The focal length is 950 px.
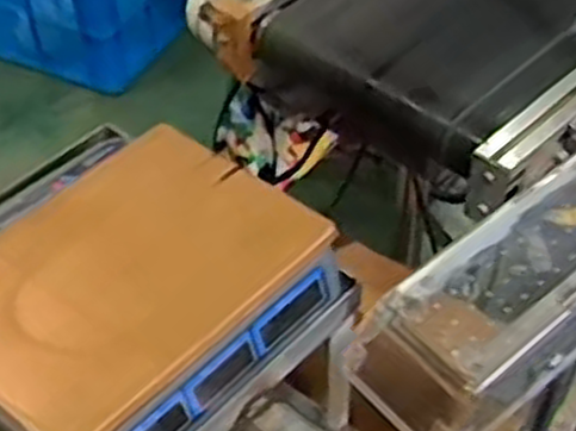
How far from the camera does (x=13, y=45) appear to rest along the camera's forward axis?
2.50 meters

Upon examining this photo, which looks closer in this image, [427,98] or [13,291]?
[13,291]

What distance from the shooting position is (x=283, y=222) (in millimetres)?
862

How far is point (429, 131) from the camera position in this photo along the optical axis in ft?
3.17

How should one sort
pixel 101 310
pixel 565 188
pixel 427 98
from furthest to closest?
pixel 427 98
pixel 101 310
pixel 565 188

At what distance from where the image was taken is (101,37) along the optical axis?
93.88 inches

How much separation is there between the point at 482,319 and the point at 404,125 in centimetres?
60.1

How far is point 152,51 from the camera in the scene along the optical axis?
2433 millimetres

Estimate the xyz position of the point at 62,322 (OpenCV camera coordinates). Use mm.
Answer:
(-183, 87, 775)

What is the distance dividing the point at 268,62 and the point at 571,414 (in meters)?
0.95

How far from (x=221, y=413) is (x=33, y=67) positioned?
1862 mm

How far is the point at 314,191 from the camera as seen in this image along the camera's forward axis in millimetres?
2185

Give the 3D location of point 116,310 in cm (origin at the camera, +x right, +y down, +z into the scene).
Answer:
(-14.0, 7.8, 78.0)

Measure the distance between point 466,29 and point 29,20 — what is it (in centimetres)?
166.1

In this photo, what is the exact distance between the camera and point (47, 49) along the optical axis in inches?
97.32

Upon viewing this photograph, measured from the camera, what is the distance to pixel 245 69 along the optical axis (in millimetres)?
1077

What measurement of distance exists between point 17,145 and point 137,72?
0.37m

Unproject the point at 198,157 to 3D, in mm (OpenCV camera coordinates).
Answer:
(-84, -54, 908)

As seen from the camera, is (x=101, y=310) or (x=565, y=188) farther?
(x=101, y=310)

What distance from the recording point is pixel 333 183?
221.6 centimetres

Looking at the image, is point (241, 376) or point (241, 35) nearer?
point (241, 376)

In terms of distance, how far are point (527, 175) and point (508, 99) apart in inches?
5.53

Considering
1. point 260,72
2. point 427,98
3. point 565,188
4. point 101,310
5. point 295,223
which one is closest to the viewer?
point 565,188
